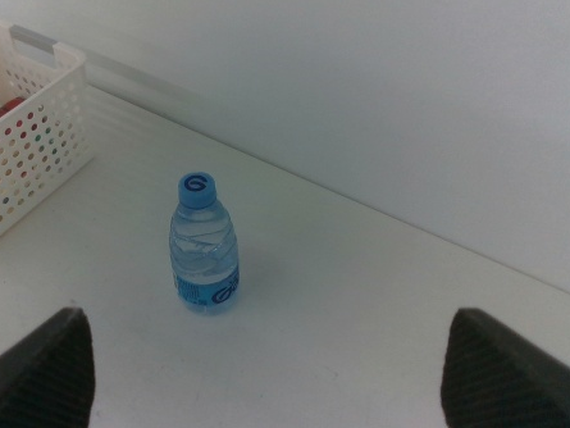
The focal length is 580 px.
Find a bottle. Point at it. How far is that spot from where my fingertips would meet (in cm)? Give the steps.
Where the fingertips would meet: at (264, 356), depth ≈ 11.9 cm
Bottle: at (201, 235), depth ≈ 51.0 cm
Forward = object depth − fingertip depth = 51.0 − 11.9 = 39.1 cm
Right of the fingertips ≈ -3.1 cm
Down from the fingertips ≈ -0.1 cm
Straight-line distance = √(forward² + right² + down²) = √(39.1² + (-3.1)² + (-0.1)²) = 39.2 cm
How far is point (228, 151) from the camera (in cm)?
76.6
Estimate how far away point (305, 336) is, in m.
0.571
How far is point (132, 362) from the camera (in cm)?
55.2
